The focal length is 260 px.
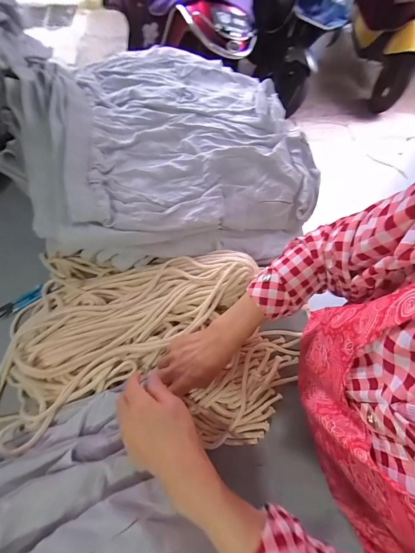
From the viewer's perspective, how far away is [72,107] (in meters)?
0.476

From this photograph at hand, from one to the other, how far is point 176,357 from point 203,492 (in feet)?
0.503

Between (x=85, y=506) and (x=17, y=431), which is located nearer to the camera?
(x=85, y=506)

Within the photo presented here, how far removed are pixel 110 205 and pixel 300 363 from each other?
1.318 ft

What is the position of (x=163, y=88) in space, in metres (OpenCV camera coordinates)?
(-0.091, -0.387, 0.544)

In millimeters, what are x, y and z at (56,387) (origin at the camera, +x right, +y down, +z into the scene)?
(-218, 160, 380)

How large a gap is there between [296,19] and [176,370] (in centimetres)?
178.1

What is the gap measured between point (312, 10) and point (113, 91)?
143.5 cm

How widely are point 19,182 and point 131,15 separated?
1.352 m

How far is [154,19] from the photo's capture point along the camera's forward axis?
1313 mm

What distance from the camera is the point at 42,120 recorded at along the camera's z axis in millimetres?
481

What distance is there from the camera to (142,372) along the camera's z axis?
39.6 centimetres

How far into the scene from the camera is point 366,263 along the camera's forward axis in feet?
0.877

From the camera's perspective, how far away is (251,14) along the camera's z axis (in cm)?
124.4

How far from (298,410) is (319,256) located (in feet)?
0.856

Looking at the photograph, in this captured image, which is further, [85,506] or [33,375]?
[33,375]

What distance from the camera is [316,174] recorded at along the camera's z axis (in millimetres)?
563

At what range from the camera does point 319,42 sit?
5.139ft

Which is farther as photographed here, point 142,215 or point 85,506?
point 142,215

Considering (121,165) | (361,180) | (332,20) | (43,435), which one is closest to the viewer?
(43,435)

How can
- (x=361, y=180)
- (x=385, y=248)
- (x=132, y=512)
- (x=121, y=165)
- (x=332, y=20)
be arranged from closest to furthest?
(x=385, y=248), (x=132, y=512), (x=121, y=165), (x=332, y=20), (x=361, y=180)

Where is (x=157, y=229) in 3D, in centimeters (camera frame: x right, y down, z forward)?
(-8.2, -7.7, 43.0)

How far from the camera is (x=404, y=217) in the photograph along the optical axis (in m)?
0.207
